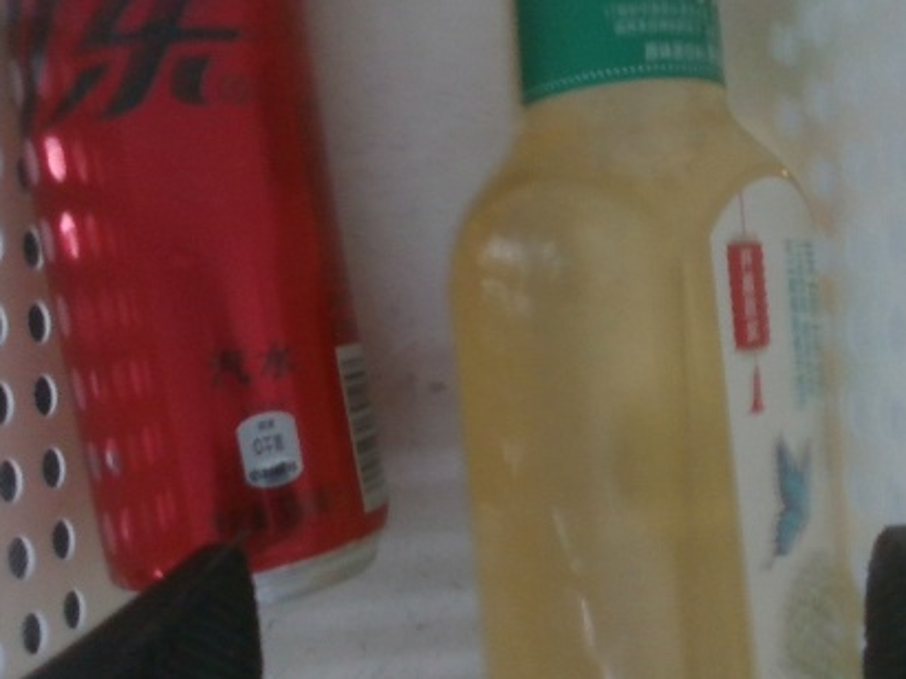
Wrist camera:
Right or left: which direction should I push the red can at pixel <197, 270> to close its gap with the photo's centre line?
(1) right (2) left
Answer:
(1)
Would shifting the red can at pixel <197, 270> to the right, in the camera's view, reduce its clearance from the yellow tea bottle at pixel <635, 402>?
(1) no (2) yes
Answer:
(2)
